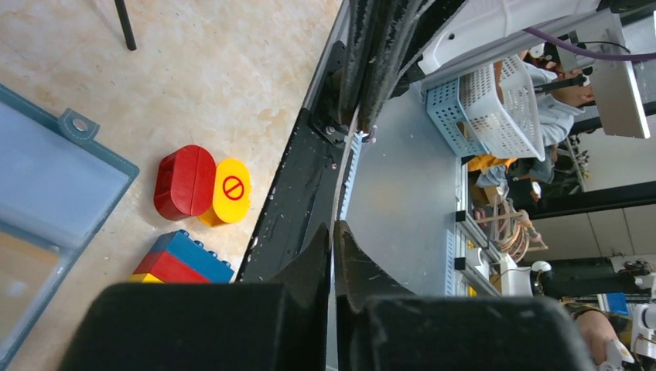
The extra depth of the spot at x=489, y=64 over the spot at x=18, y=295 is 54.3 cm.
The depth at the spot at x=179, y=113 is 32.5 cm.
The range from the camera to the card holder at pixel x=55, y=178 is 22.4 cm.
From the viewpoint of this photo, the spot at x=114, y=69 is 28.7 cm away.
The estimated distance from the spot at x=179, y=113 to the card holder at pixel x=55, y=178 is 12.7 cm.
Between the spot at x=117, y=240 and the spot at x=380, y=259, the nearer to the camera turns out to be the spot at x=117, y=240.
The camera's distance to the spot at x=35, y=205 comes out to 21.7 cm.
